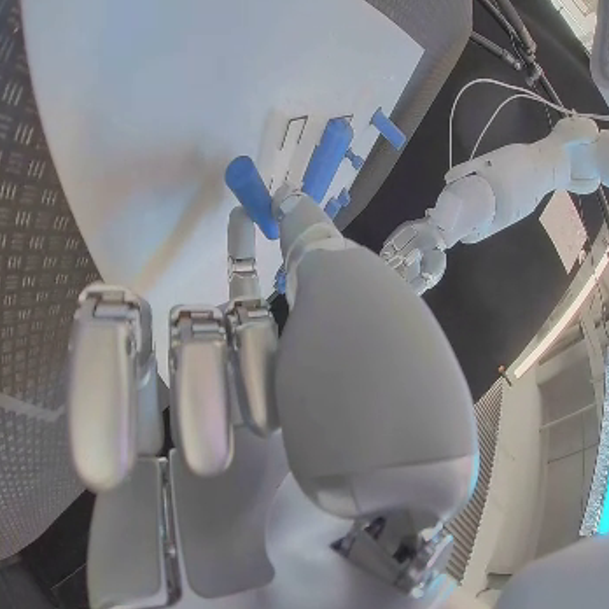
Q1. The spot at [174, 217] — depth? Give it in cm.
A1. Somewhere near 11.4 cm.

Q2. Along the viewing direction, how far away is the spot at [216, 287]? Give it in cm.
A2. It's 22.0 cm away.

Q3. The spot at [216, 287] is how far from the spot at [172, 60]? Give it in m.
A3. I'd say 0.176 m.

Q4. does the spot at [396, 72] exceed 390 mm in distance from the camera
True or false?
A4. False.

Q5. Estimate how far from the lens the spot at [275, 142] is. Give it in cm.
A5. Its depth is about 12.9 cm.

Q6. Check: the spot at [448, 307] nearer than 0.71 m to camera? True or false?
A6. False.

